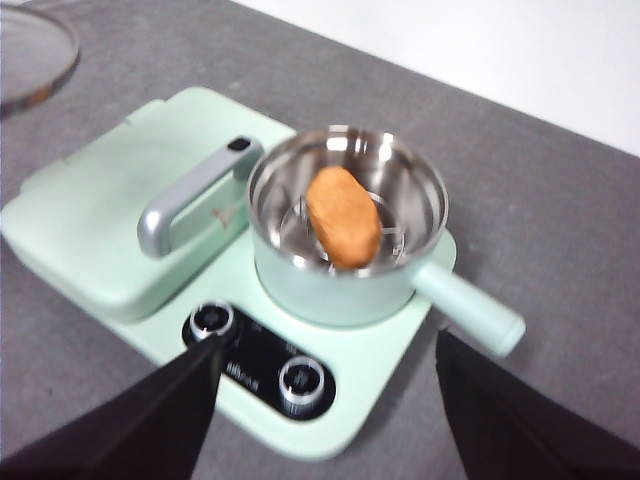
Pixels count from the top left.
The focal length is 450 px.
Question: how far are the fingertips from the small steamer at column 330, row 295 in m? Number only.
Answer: 0.20

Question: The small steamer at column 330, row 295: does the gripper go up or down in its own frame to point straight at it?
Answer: down

